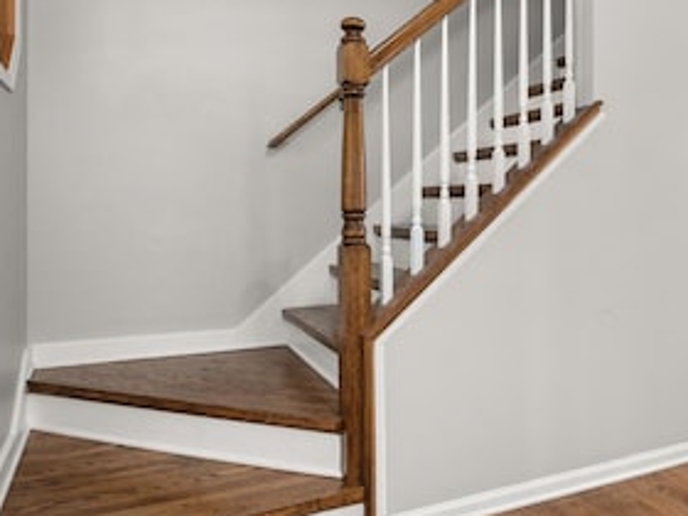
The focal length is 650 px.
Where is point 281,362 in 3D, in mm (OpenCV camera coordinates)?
(-248, 452, 2977)

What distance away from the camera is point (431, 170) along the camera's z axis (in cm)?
356

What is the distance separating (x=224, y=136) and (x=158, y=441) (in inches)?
56.5

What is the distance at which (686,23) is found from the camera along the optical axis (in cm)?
248

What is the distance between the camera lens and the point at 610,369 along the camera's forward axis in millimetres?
2461

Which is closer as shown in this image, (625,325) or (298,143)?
(625,325)

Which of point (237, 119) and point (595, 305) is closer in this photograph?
point (595, 305)

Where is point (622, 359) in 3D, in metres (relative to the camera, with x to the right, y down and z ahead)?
(1.13, 0.41, 2.48)

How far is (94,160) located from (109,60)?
452 millimetres

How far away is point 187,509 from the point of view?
2.03 m

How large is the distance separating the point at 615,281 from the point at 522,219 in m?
0.51

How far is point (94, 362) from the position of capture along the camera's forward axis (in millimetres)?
3083

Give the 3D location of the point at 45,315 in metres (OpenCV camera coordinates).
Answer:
(-1.24, 0.23, 3.04)

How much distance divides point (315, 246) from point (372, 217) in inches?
13.7

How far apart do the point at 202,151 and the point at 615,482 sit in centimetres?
233

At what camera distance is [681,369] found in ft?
8.44

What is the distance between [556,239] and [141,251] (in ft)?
6.16

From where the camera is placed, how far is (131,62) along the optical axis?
3055mm

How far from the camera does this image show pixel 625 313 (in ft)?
8.11

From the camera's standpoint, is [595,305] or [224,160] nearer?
[595,305]

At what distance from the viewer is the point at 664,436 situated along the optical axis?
2559 mm
